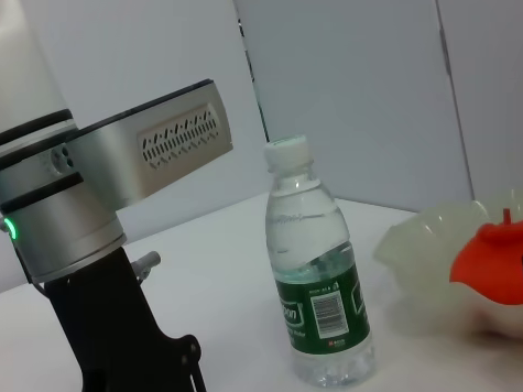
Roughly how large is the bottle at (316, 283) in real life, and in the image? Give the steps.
True span ≈ 17.8 cm
Edges: (286, 139), (339, 386)
Apparent span = √((339 - 286)² + (386 - 139)²) = 253 px
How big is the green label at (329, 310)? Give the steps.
True span ≈ 5.7 cm
Edges: (285, 321), (363, 303)
Apparent span = √((363 - 285)² + (321 - 303)²) = 80 px
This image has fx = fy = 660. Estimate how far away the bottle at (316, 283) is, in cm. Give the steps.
Distance = focal length × true span / apparent span = 660 × 17.8 / 253 = 46.4 cm
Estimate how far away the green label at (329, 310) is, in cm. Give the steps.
Distance = focal length × true span / apparent span = 660 × 5.7 / 80 = 47.0 cm
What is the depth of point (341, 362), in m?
0.47
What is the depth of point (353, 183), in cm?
89.5
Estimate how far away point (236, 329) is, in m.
0.61
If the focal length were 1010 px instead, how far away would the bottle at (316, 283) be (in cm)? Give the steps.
Distance = focal length × true span / apparent span = 1010 × 17.8 / 253 = 71.1 cm
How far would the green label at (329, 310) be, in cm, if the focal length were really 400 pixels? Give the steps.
Distance = focal length × true span / apparent span = 400 × 5.7 / 80 = 28.5 cm
